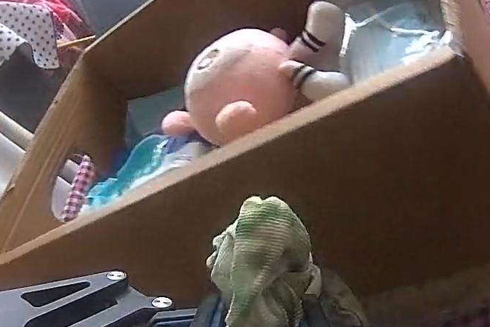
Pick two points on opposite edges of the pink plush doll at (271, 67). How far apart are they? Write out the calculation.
Physical size ~ 14.9 cm
Endpoints: (164, 118), (342, 34)
Apparent size = sqrt((342 - 164)**2 + (118 - 34)**2) = 197 px
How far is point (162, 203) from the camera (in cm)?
23.6
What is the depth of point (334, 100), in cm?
18.5
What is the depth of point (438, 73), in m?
0.164
